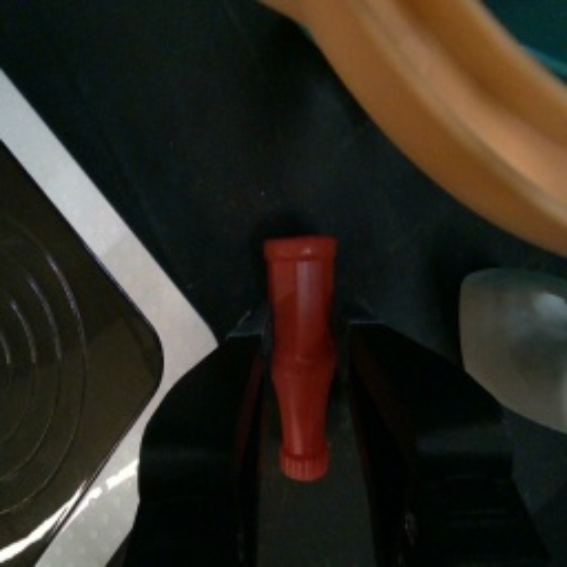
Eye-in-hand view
[INFO] distance camera to the ketchup at (295, 355): 13 cm.
[INFO] depth at the surface at (127, 523): 12 cm.
[INFO] the surface at (477, 470) distance to camera: 7 cm.
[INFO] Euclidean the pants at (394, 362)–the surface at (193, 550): Pants not visible.
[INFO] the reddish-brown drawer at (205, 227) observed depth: Reddish-brown drawer not visible.
